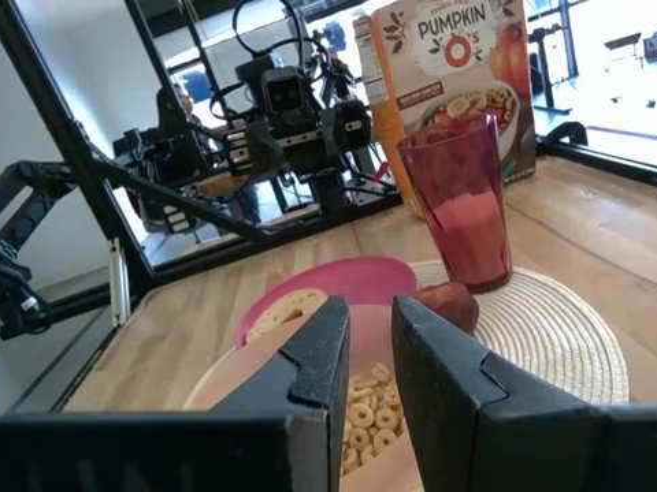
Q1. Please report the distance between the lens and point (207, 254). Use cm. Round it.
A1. ~80 cm

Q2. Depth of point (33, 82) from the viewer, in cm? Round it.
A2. ~64 cm

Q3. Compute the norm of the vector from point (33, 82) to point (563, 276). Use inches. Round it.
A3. ~29 in

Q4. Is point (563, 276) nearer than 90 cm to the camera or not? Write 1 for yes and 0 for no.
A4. 1

